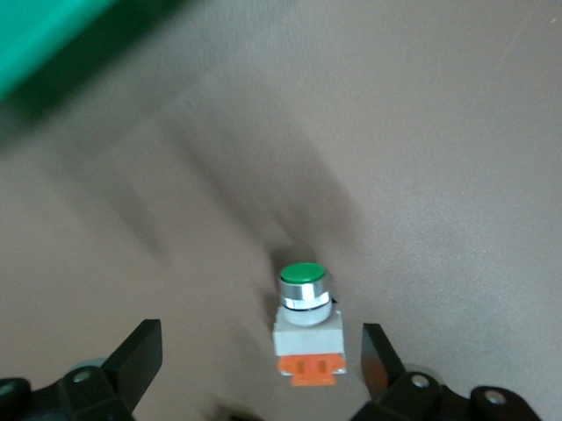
* **estimated depth of the green tray at (44, 35):** 0.16 m
* **estimated depth of the surface at (549, 266):** 0.19 m
* **estimated depth of the surface at (526, 406):** 0.09 m
* **estimated depth of the surface at (502, 44):** 0.16 m
* **estimated depth of the surface at (252, 320):** 0.21 m
* **estimated depth of the surface at (414, 100):** 0.17 m
* **direct distance the green tray at (44, 35)–the surface at (421, 207):** 0.20 m
